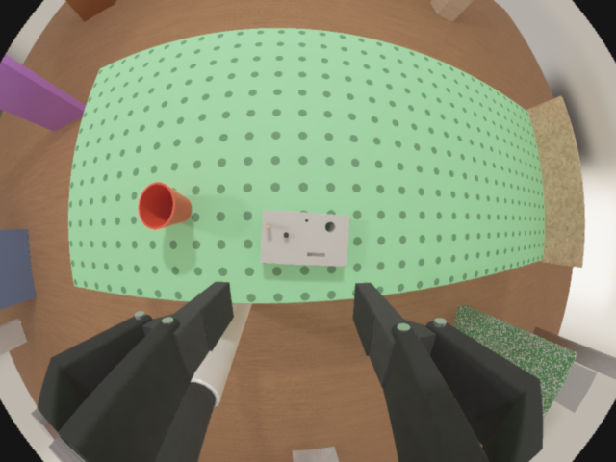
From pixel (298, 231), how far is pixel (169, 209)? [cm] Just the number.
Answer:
22.4
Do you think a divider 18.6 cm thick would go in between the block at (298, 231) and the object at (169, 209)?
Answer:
No.
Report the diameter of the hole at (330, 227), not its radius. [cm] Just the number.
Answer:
1.6
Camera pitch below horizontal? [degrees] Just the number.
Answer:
83
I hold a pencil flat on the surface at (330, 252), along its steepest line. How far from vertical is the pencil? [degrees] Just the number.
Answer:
89
